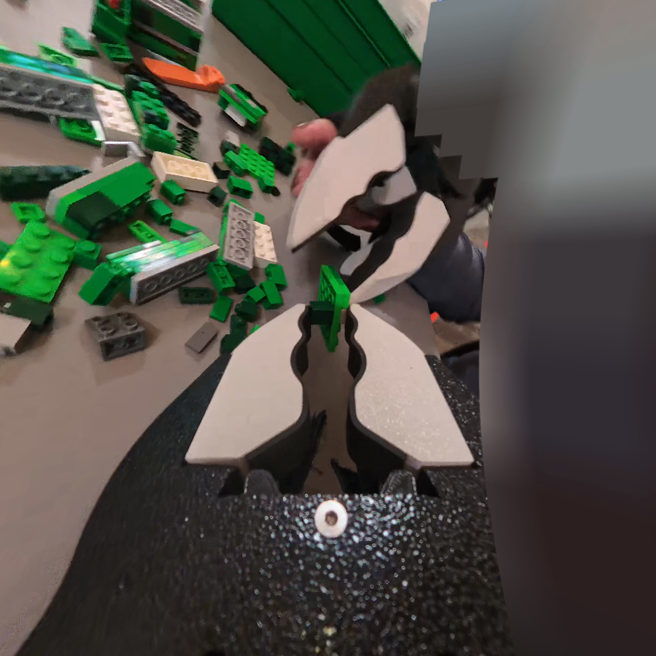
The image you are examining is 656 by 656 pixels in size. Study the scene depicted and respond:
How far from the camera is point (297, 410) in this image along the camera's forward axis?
75 mm

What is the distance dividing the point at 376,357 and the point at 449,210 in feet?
0.41

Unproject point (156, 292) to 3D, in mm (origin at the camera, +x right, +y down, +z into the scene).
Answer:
(-82, -17, 132)

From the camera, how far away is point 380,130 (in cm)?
13.7

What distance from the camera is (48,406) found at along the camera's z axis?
0.308 feet

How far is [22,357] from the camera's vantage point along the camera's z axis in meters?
0.10

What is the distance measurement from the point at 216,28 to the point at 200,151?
0.777 feet

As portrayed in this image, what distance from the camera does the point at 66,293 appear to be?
11.2 cm

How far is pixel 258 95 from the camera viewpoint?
0.997 ft

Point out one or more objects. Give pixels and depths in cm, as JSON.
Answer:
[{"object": "smooth matt grey table", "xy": [71, 390], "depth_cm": 9.9}, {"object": "glossy green plastic plate", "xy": [331, 301], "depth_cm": 12.4}]

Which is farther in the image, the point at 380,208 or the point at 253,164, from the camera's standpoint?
the point at 253,164

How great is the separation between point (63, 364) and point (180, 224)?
94 millimetres

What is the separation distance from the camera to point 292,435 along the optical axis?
0.226ft

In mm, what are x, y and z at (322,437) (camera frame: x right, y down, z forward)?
(-3, 64, 160)

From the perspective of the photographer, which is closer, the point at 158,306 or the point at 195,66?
the point at 158,306

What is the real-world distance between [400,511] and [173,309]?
13.2cm

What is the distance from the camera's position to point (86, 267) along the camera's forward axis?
0.12 metres

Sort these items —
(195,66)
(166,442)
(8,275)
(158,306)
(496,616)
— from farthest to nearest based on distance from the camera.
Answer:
1. (195,66)
2. (158,306)
3. (8,275)
4. (166,442)
5. (496,616)
